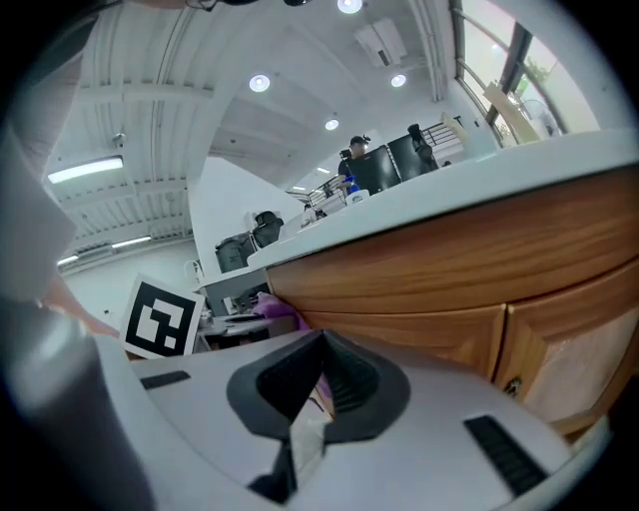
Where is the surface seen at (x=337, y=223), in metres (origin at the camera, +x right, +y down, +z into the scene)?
(0.012, -0.027, 0.123)

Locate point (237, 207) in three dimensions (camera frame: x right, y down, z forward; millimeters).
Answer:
(-2083, -1171, 3261)

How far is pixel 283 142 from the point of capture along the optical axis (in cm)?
611.2

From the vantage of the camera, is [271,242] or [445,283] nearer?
[445,283]

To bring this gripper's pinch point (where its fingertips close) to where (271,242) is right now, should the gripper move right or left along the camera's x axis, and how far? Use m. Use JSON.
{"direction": "left", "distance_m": 0.701}

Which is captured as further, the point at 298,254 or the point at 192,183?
the point at 192,183

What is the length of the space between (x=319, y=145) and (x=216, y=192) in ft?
19.27

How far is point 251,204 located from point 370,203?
4209 millimetres

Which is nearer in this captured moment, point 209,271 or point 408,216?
point 408,216

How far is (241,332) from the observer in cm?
12.7

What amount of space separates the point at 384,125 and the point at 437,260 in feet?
25.25

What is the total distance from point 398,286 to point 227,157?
336.57 inches

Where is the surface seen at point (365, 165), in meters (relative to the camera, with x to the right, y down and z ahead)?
(0.409, -0.871, 1.296)

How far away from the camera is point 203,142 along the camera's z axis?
1471mm

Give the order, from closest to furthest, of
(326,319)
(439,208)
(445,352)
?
(439,208)
(445,352)
(326,319)

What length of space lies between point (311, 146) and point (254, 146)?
9.129ft

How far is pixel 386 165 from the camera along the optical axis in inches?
47.52

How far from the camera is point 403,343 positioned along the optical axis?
127mm

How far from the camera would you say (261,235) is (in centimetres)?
193.9

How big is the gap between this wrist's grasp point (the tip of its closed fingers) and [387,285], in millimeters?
71

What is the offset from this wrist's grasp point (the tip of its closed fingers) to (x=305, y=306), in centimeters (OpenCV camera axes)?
(-1.9, 1.9, 9.6)

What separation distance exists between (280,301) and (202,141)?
8.646 feet

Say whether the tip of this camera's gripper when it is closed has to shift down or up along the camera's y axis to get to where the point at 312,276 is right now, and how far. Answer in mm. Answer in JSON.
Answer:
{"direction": "up", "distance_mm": 27}

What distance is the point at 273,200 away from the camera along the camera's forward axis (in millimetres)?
4250

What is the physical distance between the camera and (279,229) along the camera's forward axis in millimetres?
1882

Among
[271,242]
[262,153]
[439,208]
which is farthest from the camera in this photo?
[262,153]

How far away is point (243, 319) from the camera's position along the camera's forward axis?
176 mm
